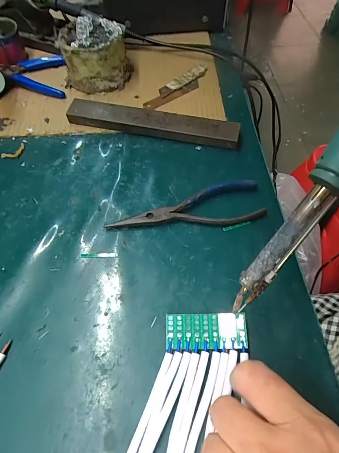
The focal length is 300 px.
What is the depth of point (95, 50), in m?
0.365
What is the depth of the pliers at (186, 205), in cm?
30.5
